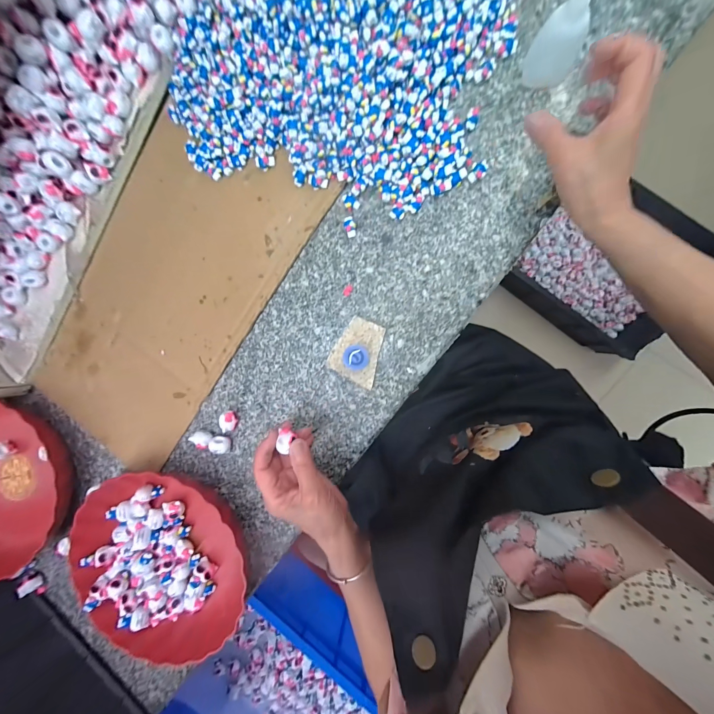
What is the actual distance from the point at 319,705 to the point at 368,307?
0.88 meters

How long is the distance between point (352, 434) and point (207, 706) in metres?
0.83

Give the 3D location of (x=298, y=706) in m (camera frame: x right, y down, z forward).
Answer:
(-0.128, 0.766, 0.663)

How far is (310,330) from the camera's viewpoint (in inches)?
14.88

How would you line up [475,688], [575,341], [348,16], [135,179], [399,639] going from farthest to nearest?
1. [575,341]
2. [135,179]
3. [348,16]
4. [399,639]
5. [475,688]

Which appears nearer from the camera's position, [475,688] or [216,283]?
[475,688]

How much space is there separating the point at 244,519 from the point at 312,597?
0.955ft

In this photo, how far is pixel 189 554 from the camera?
1.343ft

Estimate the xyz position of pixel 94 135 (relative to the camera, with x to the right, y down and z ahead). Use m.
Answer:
(-0.319, -0.269, 0.368)

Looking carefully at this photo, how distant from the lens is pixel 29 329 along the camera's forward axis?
0.43 metres

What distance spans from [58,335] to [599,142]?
2.185ft

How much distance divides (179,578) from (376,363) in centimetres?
39.7

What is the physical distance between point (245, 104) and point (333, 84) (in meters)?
0.11

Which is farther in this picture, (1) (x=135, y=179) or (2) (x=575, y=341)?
(2) (x=575, y=341)

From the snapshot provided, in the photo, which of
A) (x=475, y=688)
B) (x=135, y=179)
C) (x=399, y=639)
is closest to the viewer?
(x=475, y=688)

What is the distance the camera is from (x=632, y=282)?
29.3 centimetres

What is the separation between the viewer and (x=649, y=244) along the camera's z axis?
265mm

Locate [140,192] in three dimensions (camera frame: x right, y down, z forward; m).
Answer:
(-0.278, -0.212, 0.389)

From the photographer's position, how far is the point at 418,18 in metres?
0.30

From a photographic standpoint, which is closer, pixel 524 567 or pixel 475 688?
pixel 475 688

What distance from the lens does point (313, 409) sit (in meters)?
0.38

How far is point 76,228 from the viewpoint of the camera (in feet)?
1.29

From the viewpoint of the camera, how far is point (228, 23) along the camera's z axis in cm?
32.0
